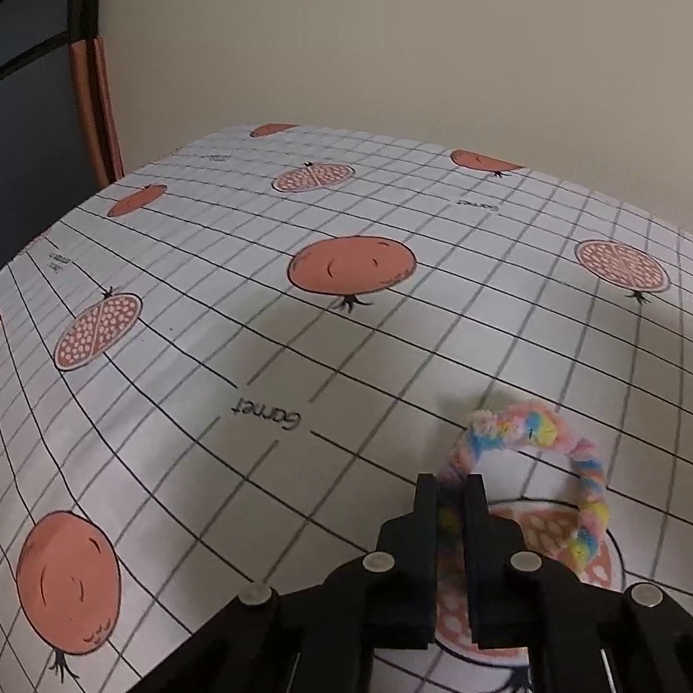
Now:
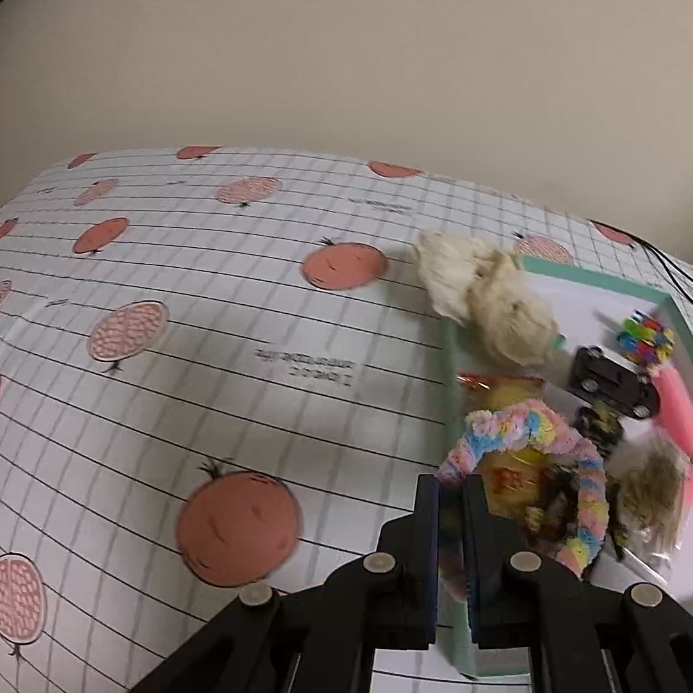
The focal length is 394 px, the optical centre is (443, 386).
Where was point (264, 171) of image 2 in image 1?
[625, 236]
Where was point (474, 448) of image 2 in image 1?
moved
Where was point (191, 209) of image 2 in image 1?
[546, 271]
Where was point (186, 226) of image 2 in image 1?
[559, 310]
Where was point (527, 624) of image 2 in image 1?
on the gripper
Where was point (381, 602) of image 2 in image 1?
on the gripper
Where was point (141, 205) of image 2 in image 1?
[428, 227]
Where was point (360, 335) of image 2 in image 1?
out of view
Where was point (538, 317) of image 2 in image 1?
out of view
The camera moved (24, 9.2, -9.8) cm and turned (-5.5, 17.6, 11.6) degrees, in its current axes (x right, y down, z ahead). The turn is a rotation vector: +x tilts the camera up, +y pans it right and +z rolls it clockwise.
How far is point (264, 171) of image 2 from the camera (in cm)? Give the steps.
Same point in image 1: (625, 236)
Lens distortion: too large to triangulate
Depth by eye ≈ 38.0 cm
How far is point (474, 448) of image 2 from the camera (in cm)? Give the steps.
Same point in image 1: it moved, so can't triangulate
Depth by eye ≈ 12.4 cm
